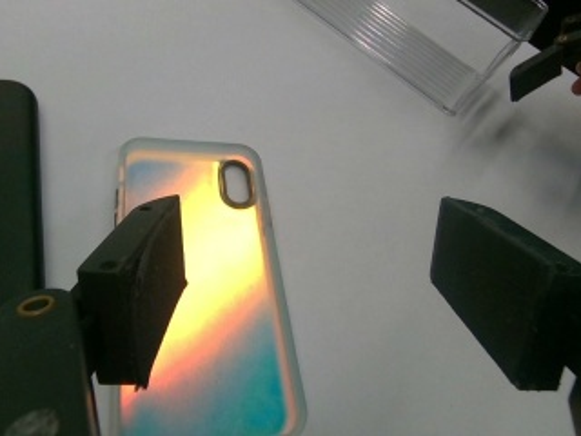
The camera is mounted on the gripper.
Query: Give the depth of the iridescent phone case near column 220, row 300 relative to the camera. No need to be exact.
Result: 18 centimeters
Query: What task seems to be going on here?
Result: A gripper seems to be getting ready to pick up a phone case.
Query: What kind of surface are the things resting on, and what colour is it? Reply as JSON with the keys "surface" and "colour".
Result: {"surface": "smooth flat tabletop", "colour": "white-grey"}
Query: How far off is the spot at column 142, row 68 from whoever took this picture? No need to be exact.
Result: 24 centimeters
Query: what's the real distance the spot at column 97, row 115 to the iridescent phone case near column 220, row 300
No need to be exact.
Result: 12 centimeters
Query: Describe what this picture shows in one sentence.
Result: Two black gripper fingers are held over a pale surface with an iridescent yellow, orange and teal phone case, a clear plastic item at the top and a dark object at the left edge.
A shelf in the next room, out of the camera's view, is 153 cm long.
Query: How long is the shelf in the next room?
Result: The shelf is 153 cm long.
Query: Where along the depth axis is the spot at column 113, row 64, counting from the camera? No need to be exact.
Result: 23 centimeters
